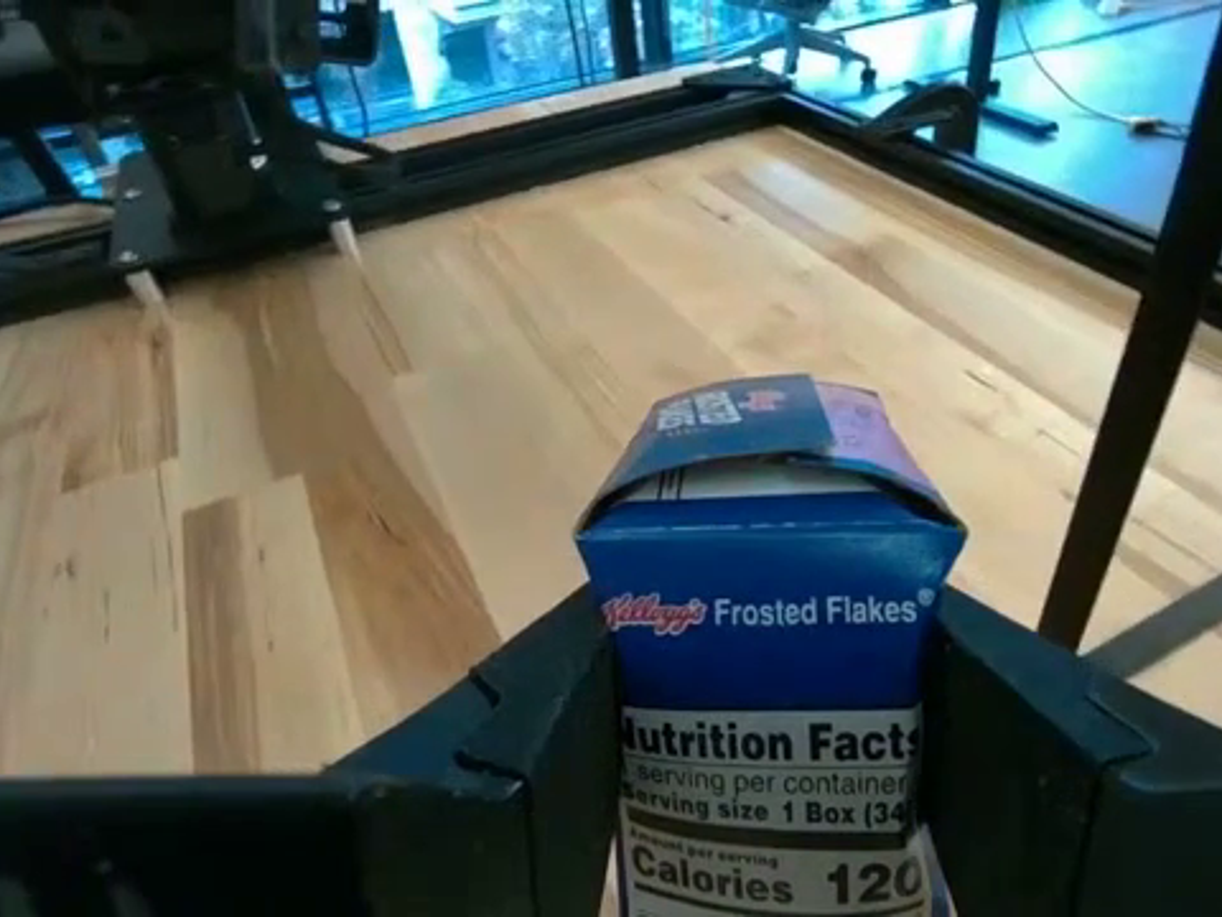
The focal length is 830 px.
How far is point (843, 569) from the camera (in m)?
0.084
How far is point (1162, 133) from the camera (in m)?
2.792
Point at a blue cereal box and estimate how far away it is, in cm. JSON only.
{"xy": [770, 536], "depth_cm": 8.4}
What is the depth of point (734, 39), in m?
3.420
